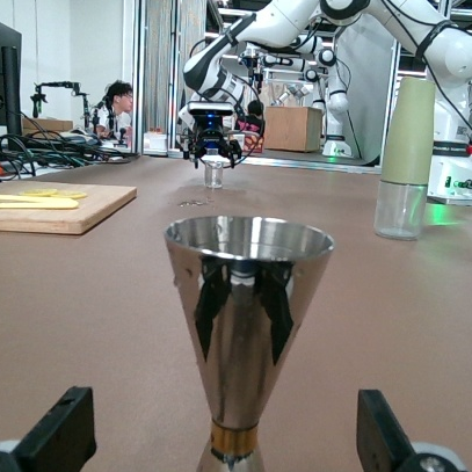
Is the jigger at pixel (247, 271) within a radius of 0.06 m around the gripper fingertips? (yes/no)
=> No
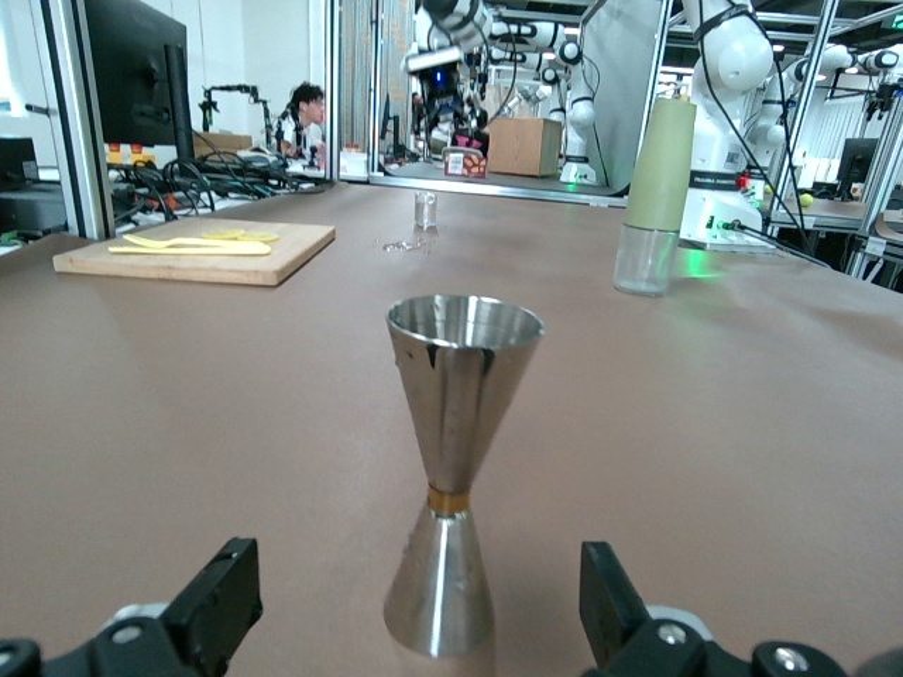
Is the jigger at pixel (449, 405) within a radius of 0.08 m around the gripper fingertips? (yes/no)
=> Yes
